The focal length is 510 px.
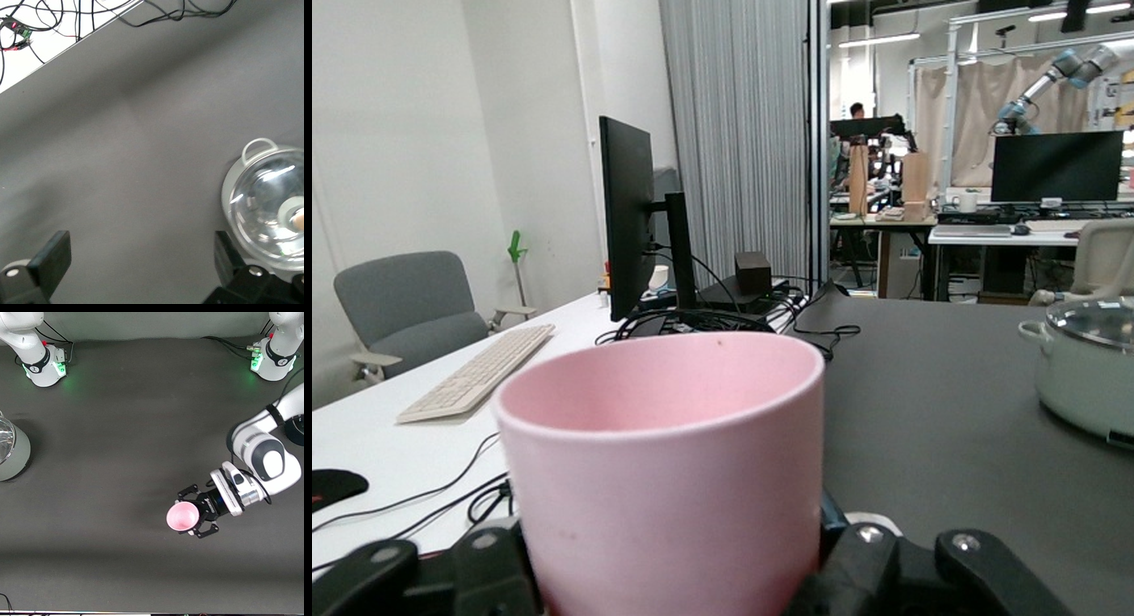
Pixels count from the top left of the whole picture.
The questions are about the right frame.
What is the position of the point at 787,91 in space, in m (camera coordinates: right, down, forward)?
(0.304, -1.021, 2.403)

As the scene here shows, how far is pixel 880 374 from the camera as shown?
35.87 inches

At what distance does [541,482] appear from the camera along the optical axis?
0.289ft

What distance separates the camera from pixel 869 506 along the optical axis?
571 mm

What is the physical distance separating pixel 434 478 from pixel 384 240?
178.7cm

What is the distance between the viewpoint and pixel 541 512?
9.1 centimetres

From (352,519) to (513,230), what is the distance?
2.192 metres

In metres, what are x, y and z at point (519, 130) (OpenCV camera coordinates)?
(-0.967, -0.845, 2.415)

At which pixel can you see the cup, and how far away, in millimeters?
(668, 478), 82 millimeters

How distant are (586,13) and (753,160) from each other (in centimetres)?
97.6

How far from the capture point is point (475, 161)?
244.5 cm

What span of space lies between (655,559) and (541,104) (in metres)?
2.580

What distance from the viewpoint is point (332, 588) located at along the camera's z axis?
9.6 cm

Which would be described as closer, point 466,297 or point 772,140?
point 466,297

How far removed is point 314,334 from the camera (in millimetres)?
1871

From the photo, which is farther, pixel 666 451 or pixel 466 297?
pixel 466 297

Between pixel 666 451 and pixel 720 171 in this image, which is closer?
pixel 666 451

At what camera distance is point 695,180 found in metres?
2.721
